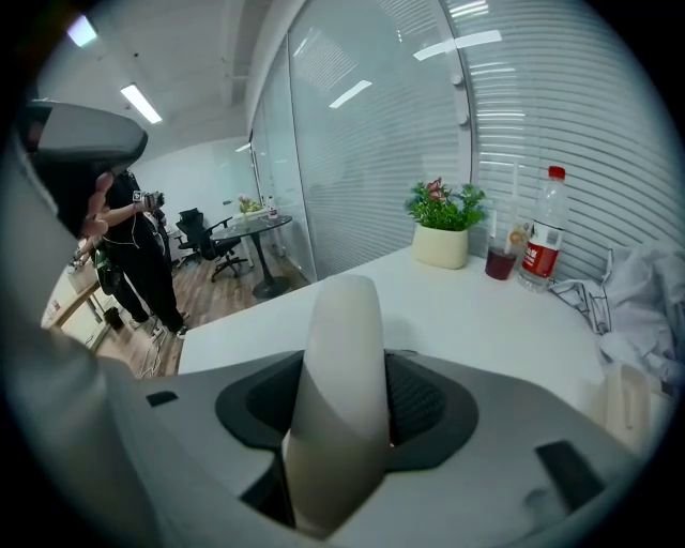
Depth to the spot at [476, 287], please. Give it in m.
Approximately 0.234 m.
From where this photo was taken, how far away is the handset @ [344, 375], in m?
Approximately 0.090 m.
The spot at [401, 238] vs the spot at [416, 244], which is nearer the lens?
The spot at [416, 244].
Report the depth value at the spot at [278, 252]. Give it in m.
Approximately 2.587 m.
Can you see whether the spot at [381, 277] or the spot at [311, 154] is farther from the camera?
The spot at [311, 154].
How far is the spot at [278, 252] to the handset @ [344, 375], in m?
Approximately 2.746 m.
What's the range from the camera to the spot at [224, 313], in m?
Approximately 1.408 m.
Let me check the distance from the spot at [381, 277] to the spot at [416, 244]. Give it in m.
Approximately 0.124 m.
